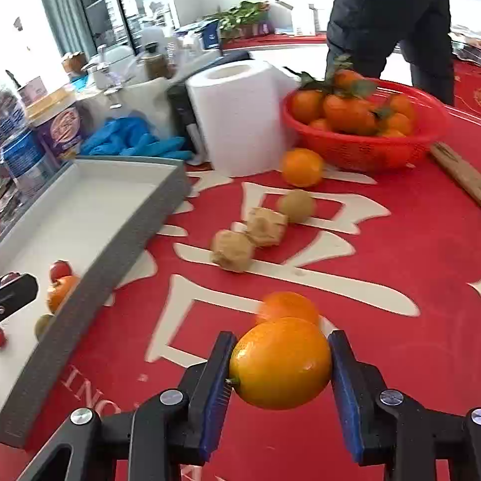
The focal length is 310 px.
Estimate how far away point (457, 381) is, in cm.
14.5
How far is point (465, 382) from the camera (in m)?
0.14
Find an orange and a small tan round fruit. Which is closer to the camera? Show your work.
Orange: pixel (280, 366), depth ≈ 9.4 cm
Small tan round fruit: pixel (297, 204), depth ≈ 22.3 cm
Depths: 9.4 < 22.3
Closer to the camera: orange
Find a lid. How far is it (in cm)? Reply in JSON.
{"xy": [54, 103], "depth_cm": 27.1}
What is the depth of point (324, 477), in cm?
12.5
